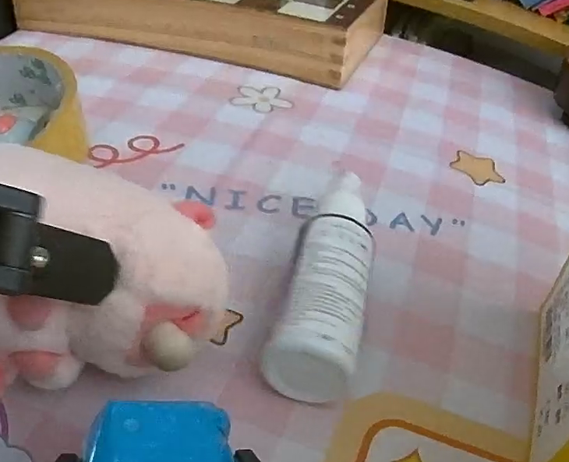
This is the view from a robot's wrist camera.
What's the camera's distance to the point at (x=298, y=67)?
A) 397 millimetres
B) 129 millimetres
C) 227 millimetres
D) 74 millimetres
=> A)
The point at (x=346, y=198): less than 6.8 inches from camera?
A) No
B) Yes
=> A)
